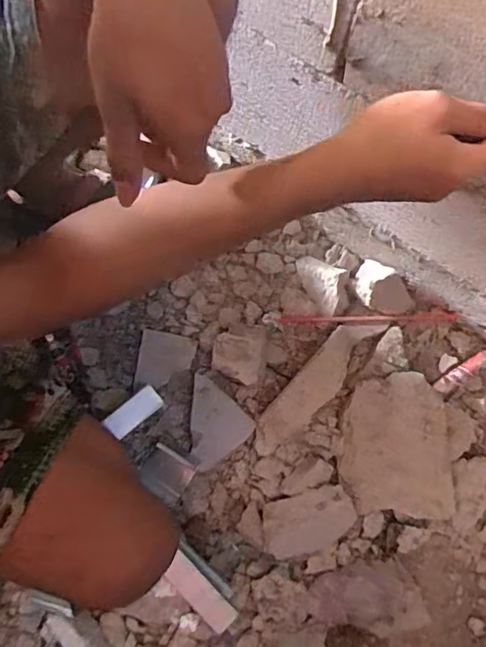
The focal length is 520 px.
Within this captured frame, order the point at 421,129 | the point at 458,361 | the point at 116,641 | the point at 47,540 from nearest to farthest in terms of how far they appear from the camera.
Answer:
the point at 421,129
the point at 47,540
the point at 116,641
the point at 458,361

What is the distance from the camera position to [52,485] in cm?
41.8

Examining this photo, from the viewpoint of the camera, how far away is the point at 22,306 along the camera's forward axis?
0.352m

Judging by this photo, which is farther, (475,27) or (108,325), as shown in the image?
(108,325)

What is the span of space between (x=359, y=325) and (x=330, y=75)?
38.0 centimetres

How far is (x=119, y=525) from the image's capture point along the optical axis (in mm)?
431

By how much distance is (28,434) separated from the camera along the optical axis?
434 mm

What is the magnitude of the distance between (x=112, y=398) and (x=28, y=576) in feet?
1.082

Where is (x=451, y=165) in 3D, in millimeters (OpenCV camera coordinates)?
(126, -95, 312)

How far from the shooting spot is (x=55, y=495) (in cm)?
41.5

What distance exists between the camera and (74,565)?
0.407 meters

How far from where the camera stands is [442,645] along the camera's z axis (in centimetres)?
75.4

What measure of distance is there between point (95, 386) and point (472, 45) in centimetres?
59.8

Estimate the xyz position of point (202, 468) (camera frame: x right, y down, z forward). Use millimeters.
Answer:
(-56, 201, 730)

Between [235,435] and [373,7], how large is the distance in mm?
540

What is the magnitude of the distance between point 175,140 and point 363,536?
0.638 metres

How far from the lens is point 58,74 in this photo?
37.4cm

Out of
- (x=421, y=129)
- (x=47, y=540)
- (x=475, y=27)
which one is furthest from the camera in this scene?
(x=47, y=540)

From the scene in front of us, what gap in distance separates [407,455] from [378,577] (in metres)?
0.172

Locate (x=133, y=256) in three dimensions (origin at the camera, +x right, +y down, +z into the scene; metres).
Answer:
(-0.076, -0.047, 0.362)

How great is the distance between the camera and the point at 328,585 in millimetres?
712

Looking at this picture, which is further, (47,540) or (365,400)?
(365,400)

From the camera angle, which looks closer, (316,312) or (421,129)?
(421,129)
